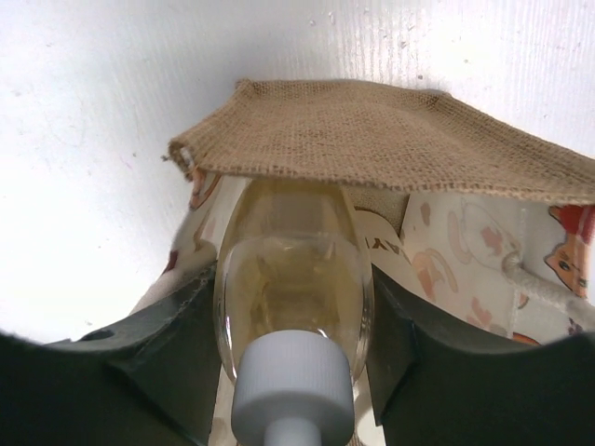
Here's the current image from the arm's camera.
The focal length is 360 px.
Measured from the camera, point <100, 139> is 251 mm away.
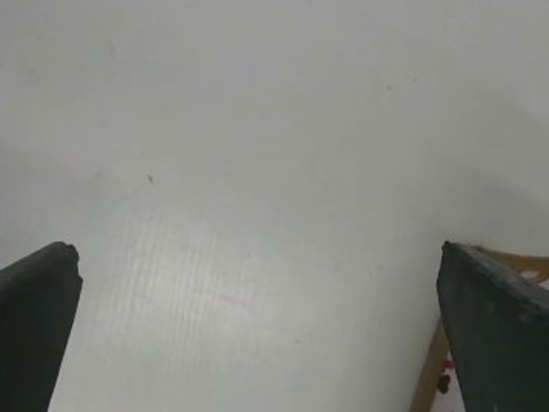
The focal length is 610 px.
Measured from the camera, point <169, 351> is 410 mm away.
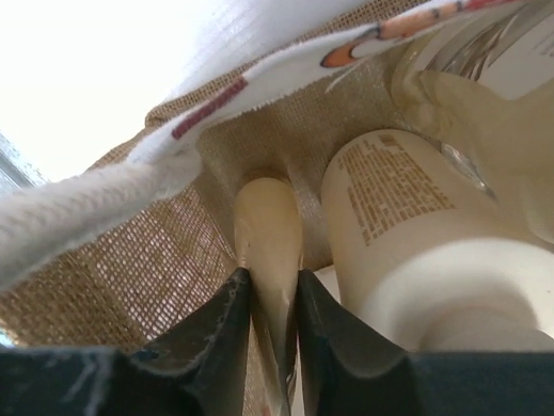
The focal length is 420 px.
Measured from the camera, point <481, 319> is 102 mm away.
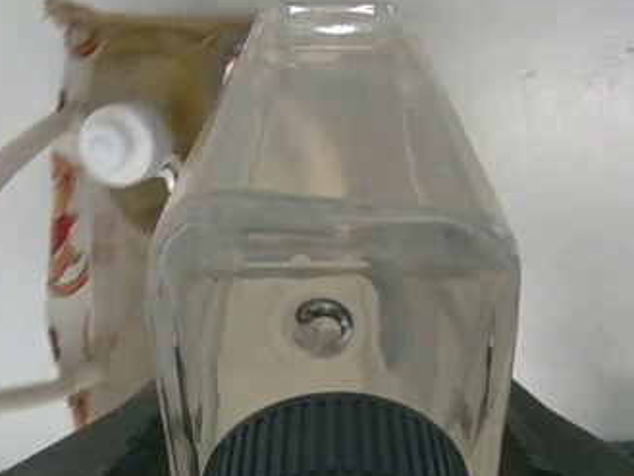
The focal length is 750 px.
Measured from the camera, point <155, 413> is 111 mm away.
